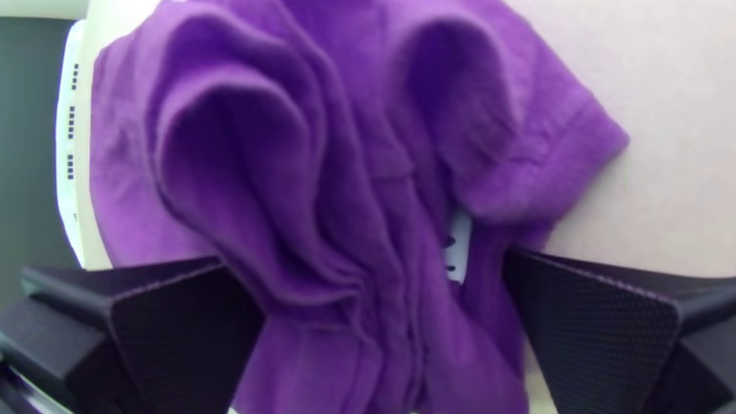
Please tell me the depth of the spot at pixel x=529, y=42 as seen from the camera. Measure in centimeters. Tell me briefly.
8.2 cm or so.
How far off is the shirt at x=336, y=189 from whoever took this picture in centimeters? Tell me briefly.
Looks like 8.0 cm.
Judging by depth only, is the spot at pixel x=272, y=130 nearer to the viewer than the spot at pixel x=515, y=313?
Yes
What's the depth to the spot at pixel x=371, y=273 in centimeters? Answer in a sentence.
The depth is 8.8 cm.
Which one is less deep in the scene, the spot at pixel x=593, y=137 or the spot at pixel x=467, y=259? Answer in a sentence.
I'd say the spot at pixel x=593, y=137.
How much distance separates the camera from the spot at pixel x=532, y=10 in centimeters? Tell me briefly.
Somewhere near 8.9 cm.
